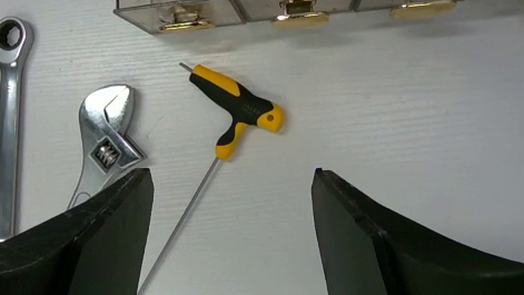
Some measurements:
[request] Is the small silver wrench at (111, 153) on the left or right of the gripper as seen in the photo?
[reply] left
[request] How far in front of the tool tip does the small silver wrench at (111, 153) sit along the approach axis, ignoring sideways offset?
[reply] 4.6 inches
